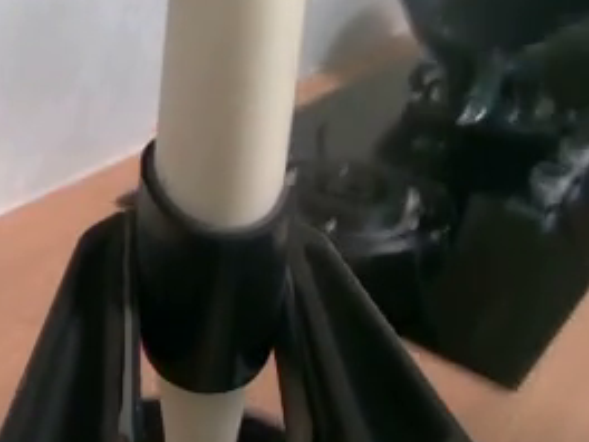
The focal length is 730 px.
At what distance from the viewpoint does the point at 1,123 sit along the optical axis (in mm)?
573

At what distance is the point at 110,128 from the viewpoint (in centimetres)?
63.5

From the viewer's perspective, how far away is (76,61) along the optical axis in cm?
58.1

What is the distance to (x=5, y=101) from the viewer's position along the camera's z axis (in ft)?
1.837
